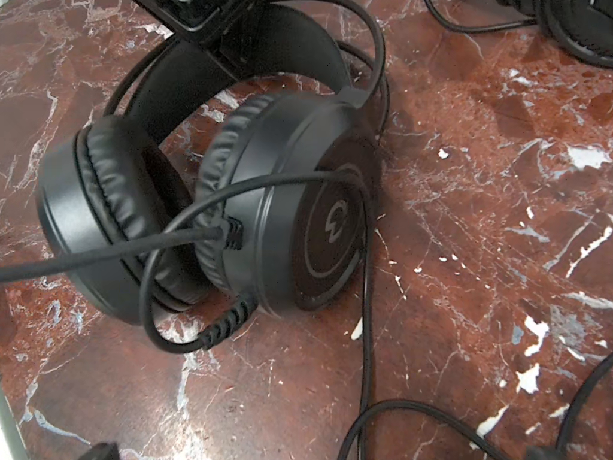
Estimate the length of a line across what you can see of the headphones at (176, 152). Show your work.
True span ≈ 14.8 cm
Opposite edges: (51, 149), (378, 159)
Apparent span = √((378 - 51)² + (159 - 149)²) = 327 px
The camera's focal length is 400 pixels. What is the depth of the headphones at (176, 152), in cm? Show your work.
Distance from the camera = focal length × true span / apparent span = 400 × 14.8 / 327 = 18.1 cm
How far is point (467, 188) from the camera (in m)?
0.24
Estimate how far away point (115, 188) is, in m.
0.17
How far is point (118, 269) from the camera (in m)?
0.17
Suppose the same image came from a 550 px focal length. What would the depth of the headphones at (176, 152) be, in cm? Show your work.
Distance from the camera = focal length × true span / apparent span = 550 × 14.8 / 327 = 24.9 cm
